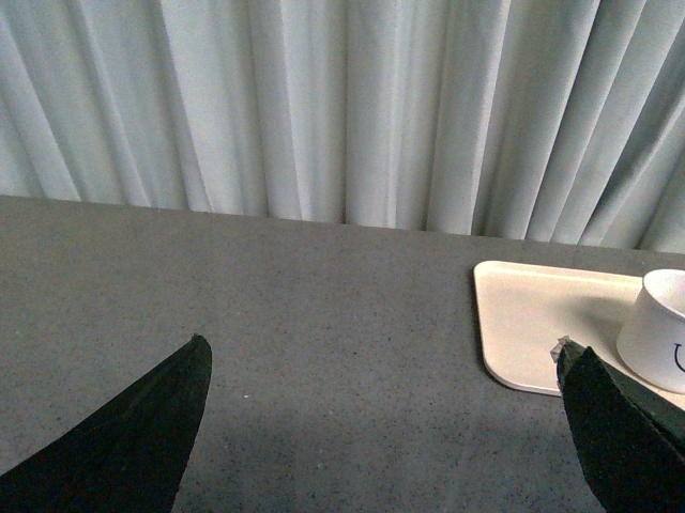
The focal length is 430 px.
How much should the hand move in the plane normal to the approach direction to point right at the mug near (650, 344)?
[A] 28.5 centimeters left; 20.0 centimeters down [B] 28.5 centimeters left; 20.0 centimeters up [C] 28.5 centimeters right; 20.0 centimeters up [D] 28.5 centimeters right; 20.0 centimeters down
[D]
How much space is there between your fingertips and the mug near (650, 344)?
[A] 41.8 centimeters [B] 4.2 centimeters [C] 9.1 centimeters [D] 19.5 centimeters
[A]
